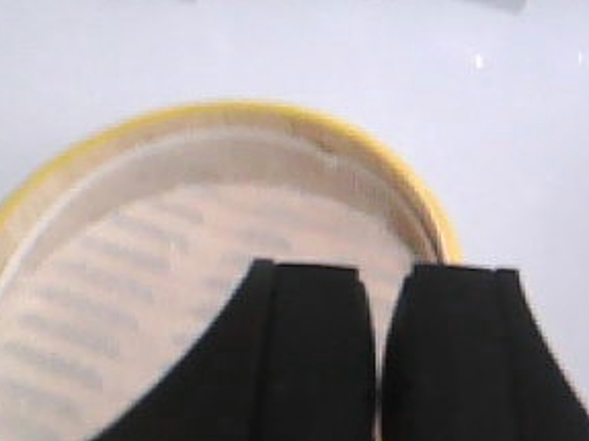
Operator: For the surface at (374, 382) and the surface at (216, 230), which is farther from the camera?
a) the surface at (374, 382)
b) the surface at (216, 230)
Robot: b
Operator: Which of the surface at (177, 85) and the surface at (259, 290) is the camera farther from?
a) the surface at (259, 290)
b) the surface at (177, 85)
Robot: b
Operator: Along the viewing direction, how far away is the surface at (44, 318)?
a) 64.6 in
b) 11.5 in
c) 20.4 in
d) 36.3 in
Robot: c
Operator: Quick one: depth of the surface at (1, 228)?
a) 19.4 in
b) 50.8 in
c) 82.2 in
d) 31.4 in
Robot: a
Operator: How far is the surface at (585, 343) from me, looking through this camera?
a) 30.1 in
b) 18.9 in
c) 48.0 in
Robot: b
